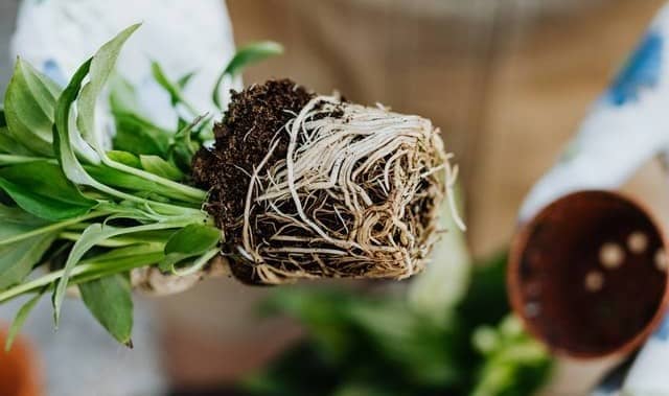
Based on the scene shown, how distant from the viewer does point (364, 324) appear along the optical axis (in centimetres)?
63

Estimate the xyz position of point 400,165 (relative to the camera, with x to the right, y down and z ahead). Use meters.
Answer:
(0.02, -0.01, 0.28)

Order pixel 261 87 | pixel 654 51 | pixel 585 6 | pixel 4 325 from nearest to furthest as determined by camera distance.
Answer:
pixel 261 87, pixel 654 51, pixel 4 325, pixel 585 6

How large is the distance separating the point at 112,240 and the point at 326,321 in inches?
14.5

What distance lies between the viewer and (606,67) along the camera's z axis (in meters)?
0.79

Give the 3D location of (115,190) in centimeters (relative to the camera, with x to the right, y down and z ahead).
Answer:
(-8, 0, 29)

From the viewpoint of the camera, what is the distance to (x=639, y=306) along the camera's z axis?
449 mm

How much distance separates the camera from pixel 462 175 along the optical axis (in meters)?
0.87

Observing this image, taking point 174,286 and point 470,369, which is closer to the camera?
point 174,286

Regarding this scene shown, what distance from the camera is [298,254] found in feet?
0.95

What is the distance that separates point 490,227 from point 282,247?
2.03 feet

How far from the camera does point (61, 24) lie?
37cm

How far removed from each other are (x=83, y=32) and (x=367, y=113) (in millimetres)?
156

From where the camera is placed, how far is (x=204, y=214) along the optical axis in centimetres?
29

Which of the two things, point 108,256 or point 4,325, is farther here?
point 4,325

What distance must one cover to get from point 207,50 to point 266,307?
350 mm

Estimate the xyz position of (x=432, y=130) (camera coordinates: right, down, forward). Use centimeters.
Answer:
(4, -3, 30)

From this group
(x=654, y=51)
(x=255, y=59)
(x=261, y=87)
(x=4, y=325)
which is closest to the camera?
(x=261, y=87)

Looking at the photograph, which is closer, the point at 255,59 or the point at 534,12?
the point at 255,59

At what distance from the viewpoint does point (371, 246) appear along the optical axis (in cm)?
28

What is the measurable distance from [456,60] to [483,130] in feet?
0.28

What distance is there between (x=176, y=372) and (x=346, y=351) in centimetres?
26

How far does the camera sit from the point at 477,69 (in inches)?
31.7
